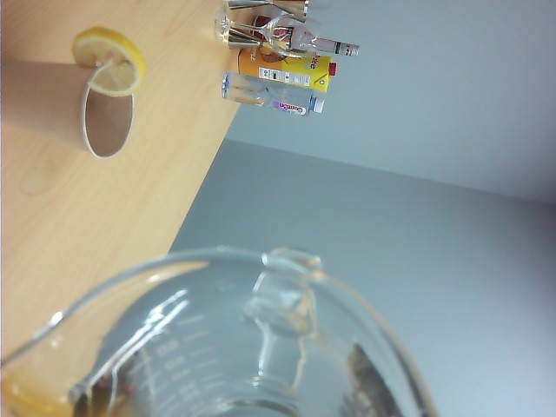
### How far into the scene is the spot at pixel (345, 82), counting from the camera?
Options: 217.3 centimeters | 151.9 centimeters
217.3 centimeters

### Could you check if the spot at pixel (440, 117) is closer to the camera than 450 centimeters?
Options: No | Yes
Yes

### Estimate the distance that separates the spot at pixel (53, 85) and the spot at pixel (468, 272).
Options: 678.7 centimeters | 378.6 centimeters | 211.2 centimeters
211.2 centimeters

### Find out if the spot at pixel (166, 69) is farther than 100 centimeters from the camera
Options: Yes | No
No

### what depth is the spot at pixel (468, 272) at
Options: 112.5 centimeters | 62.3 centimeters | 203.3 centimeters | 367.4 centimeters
203.3 centimeters

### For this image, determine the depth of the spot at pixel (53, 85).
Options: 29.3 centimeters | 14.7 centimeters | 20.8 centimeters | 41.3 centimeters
29.3 centimeters

